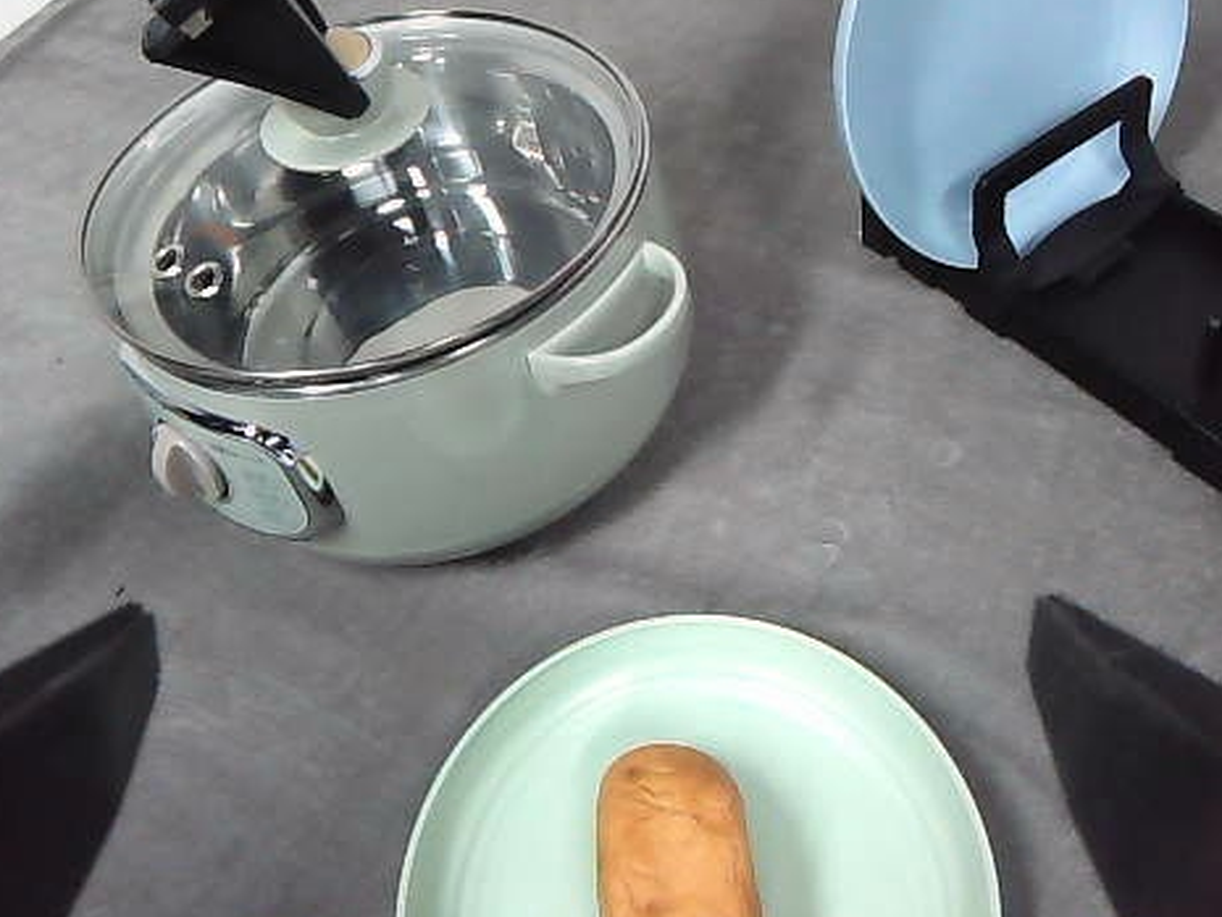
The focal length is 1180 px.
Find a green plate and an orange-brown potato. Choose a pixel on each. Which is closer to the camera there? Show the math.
Green plate: pixel (876, 876), depth ≈ 40.5 cm
Orange-brown potato: pixel (679, 881), depth ≈ 36.4 cm
Compare the depths: 36.4 < 40.5
Answer: orange-brown potato
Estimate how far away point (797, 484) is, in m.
0.526
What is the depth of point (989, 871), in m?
0.383
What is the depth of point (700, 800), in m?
0.387
